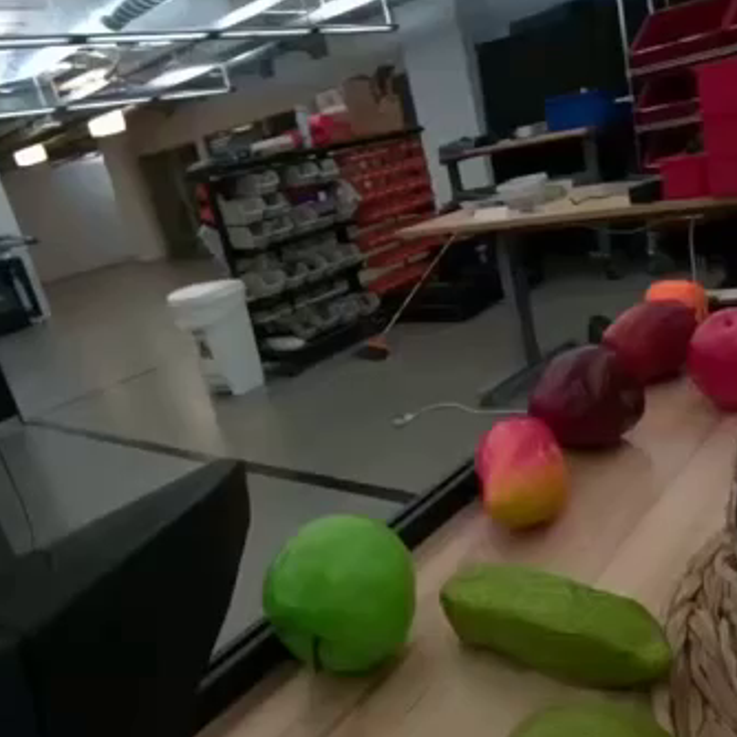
- Gripper needs to go left or right to reach the fruit near (x=338, y=588)?
- Left
- Measured only along the gripper's pointing direction, how far away from the fingertips is the fruit near (x=338, y=588)? No need to be exact.
- 21 centimeters
